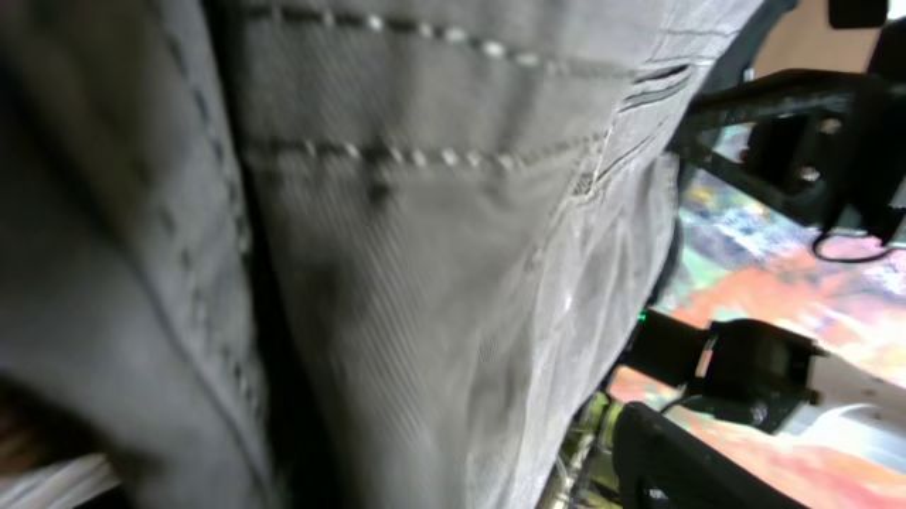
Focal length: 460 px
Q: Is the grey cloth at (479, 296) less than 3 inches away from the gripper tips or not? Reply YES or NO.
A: YES
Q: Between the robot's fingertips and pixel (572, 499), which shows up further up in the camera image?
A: the robot's fingertips
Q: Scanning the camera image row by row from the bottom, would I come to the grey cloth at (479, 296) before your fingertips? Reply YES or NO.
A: NO
